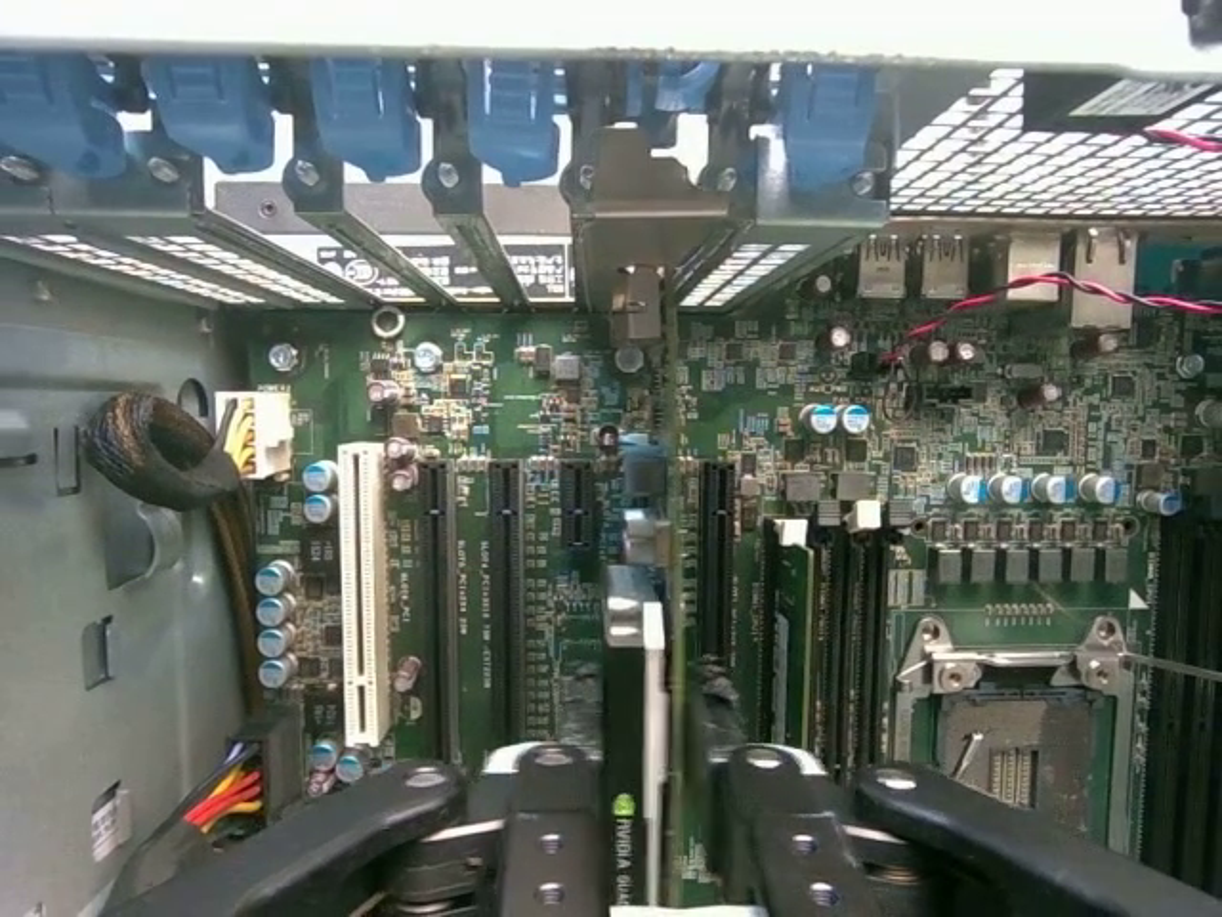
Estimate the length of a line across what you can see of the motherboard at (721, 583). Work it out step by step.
Actual span ≈ 26.8 cm
Edge pixels: (265, 629), (1156, 541)
Span in the image = √((1156 - 265)² + (629 - 541)²) = 895 px
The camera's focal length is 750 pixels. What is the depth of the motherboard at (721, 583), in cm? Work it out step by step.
Distance = focal length × actual span / span in the image = 750 × 26.8 / 895 = 22.5 cm
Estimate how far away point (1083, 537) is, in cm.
22.7
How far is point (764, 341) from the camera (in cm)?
22.0
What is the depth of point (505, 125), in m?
0.097
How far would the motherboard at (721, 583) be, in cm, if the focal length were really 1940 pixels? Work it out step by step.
Distance = focal length × actual span / span in the image = 1940 × 26.8 / 895 = 58.1 cm
